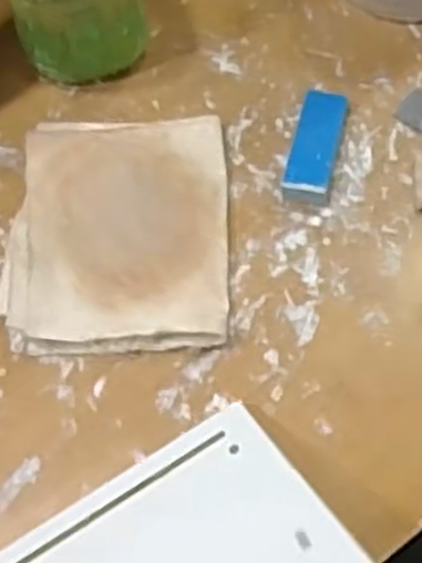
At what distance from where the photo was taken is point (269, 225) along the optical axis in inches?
18.85

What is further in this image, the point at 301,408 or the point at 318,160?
the point at 318,160

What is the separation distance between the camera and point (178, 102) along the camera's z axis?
521 mm

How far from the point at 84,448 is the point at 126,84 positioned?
22.1 centimetres

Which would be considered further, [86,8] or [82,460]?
[86,8]

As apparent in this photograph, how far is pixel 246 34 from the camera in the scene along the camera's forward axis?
0.537m

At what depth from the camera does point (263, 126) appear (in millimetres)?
508

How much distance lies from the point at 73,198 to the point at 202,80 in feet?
0.364

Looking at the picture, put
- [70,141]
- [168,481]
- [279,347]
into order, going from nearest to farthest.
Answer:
[168,481]
[279,347]
[70,141]

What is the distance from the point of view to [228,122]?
1.674 feet

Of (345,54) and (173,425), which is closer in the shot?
(173,425)

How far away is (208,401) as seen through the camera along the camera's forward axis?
441 mm

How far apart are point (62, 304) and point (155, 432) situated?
82 mm

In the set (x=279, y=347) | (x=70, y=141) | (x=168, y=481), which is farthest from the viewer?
(x=70, y=141)

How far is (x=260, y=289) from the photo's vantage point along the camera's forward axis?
1.517ft

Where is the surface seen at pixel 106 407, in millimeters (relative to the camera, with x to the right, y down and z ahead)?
(-51, 62, 443)

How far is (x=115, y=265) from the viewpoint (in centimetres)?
47.0

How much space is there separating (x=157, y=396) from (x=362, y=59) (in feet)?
0.778

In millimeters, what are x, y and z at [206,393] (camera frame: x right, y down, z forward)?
(-2, 56, 442)

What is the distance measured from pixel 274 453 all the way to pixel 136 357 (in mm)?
95

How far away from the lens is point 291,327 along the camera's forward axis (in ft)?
1.485

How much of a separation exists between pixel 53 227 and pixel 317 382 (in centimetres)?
16.4

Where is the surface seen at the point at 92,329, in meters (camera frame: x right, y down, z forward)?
(-0.060, 0.024, 0.452)
